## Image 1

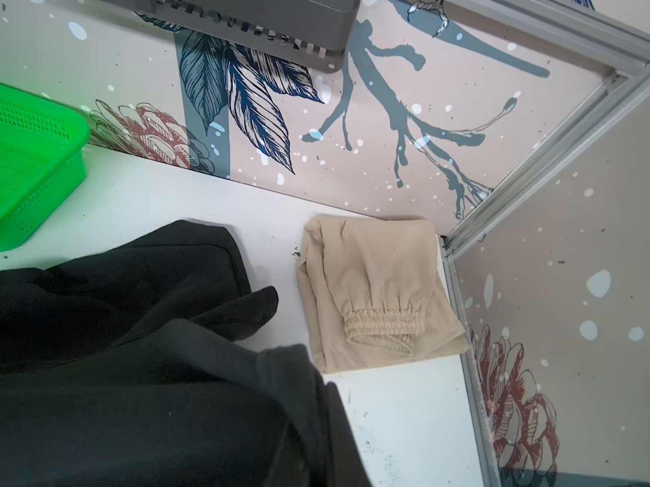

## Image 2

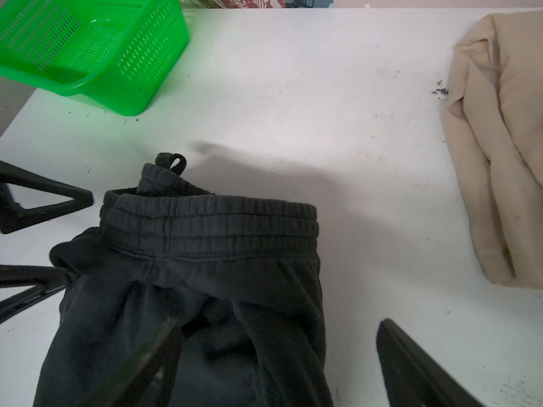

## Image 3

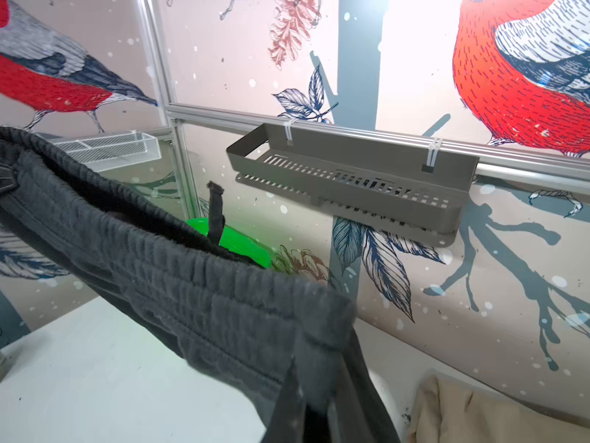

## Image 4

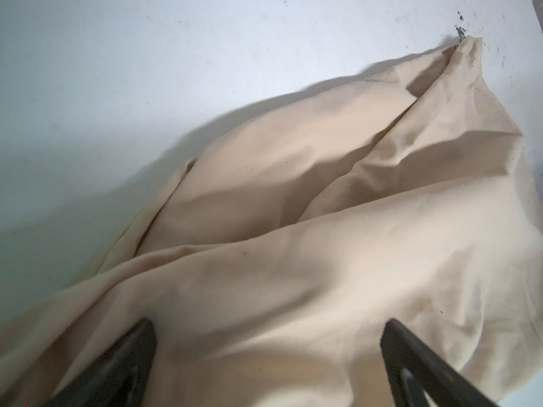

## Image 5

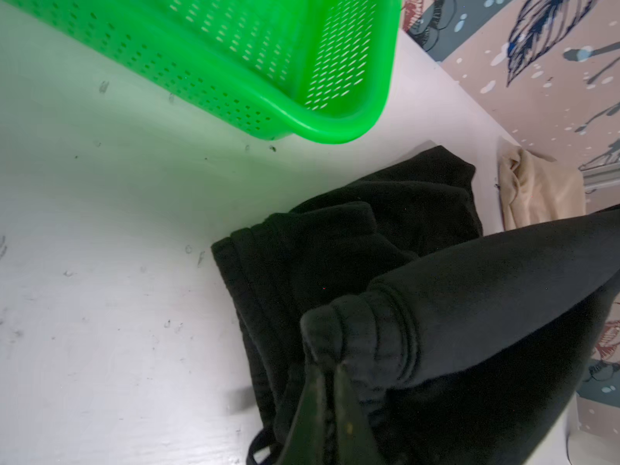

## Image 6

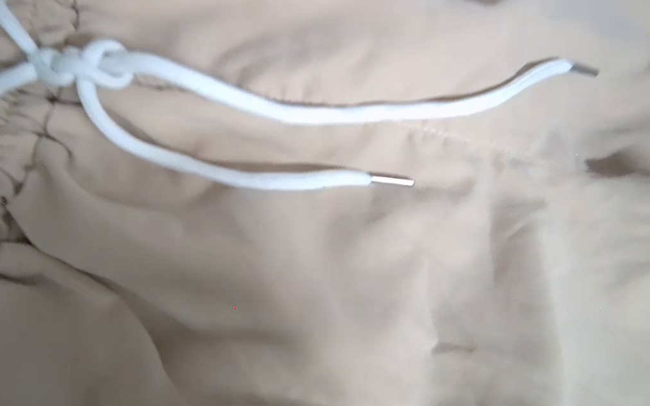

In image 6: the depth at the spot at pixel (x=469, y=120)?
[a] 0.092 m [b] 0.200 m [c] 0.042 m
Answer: b
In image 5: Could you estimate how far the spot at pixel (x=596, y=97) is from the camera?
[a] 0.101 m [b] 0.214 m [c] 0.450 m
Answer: c
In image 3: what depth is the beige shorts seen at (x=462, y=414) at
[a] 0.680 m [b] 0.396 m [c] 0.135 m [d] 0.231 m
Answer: b
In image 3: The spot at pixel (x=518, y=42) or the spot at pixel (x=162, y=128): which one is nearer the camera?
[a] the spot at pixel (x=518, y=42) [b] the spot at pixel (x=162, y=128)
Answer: a
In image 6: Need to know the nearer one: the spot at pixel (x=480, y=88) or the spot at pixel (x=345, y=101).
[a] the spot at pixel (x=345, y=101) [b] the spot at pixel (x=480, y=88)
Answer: a
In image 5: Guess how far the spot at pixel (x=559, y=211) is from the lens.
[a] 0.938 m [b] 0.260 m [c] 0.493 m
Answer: c
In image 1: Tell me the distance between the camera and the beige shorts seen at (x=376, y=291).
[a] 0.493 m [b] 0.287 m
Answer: a
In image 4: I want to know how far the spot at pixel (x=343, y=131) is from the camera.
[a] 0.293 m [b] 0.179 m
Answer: b
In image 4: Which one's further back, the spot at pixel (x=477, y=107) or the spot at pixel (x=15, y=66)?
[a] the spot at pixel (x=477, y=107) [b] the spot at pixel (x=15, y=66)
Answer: a
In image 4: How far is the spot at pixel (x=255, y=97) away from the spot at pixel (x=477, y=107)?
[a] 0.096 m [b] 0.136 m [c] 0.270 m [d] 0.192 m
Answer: c
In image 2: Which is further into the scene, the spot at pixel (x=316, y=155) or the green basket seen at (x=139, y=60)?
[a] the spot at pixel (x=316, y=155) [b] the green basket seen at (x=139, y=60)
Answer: b
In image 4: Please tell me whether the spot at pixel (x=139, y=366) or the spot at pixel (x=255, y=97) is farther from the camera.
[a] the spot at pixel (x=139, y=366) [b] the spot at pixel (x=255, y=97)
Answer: b
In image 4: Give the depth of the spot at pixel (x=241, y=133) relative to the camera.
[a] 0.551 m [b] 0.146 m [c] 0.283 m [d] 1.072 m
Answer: b
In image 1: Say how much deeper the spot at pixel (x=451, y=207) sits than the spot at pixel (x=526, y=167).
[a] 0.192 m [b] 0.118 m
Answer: b
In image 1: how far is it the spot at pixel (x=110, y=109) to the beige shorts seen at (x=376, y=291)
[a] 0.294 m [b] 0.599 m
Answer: b
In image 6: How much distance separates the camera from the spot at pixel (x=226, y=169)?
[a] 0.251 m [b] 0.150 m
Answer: b
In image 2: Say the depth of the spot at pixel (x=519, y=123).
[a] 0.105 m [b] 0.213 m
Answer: b
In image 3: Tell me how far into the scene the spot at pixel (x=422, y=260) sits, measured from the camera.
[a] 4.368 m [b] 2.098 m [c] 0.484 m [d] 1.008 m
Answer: c
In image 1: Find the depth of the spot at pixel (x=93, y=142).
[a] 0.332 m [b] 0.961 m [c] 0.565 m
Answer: c
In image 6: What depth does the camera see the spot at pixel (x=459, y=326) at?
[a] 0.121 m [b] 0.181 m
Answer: b
